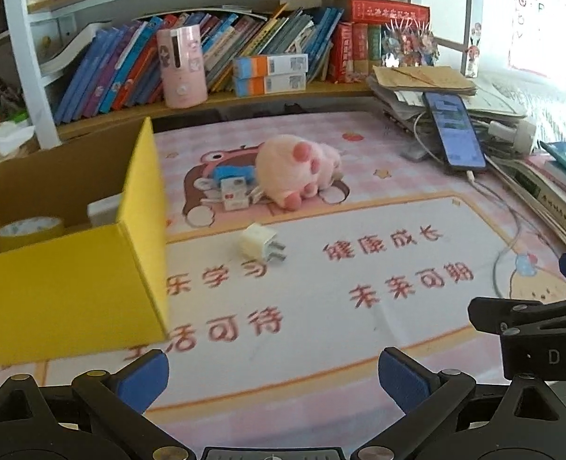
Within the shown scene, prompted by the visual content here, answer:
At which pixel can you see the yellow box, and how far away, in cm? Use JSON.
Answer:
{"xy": [39, 292], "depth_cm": 19.7}

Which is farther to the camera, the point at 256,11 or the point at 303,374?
the point at 256,11

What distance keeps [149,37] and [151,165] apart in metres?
0.449

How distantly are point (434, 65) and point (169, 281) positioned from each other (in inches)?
30.50

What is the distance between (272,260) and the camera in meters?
0.338

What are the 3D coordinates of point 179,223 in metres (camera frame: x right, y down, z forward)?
(-0.119, -0.009, 0.390)

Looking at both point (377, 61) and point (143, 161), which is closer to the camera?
point (143, 161)

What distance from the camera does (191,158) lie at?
53.2 cm

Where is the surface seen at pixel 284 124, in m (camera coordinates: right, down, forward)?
(0.003, -0.197, 0.635)

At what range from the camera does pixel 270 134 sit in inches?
23.61

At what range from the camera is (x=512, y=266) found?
0.322 meters

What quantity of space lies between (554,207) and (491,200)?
103 mm

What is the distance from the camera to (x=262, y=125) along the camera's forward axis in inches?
25.05

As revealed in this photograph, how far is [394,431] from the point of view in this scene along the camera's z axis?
0.062 metres

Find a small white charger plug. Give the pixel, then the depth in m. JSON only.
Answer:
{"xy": [258, 245], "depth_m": 0.321}

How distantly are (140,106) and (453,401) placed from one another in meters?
0.759

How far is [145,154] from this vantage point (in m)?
0.311

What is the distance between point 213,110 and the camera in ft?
2.302

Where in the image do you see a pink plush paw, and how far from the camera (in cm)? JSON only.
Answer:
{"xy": [301, 151], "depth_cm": 36.9}

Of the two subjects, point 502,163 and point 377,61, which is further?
point 377,61
